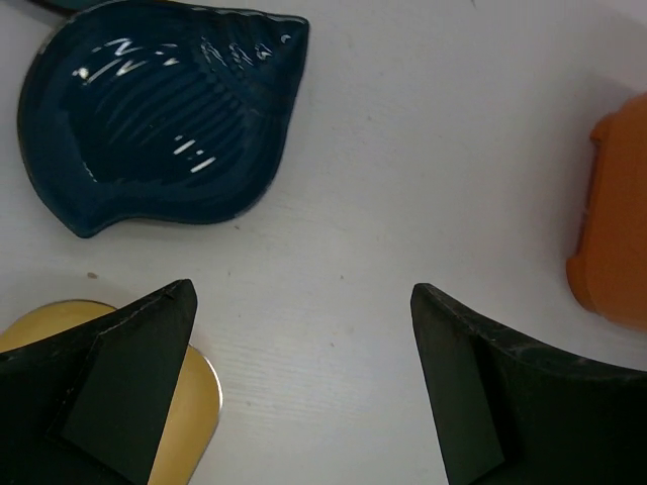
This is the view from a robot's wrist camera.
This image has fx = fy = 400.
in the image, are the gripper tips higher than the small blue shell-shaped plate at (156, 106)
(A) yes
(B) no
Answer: (B)
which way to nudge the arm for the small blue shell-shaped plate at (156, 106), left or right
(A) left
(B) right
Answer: (A)
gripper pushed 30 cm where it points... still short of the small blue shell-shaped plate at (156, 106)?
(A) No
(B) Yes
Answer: (A)
